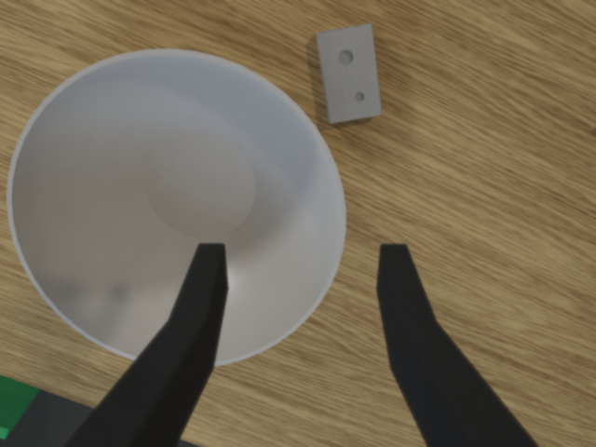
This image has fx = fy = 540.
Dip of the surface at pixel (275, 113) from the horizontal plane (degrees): 57
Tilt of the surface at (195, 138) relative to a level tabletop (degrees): 0
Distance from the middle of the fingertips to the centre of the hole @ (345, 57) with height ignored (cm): 5.6
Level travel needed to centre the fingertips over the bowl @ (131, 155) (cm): 9.7
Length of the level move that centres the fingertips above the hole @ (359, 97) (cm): 4.9
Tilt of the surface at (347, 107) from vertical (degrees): 90
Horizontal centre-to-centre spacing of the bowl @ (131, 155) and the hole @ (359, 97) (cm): 14.5
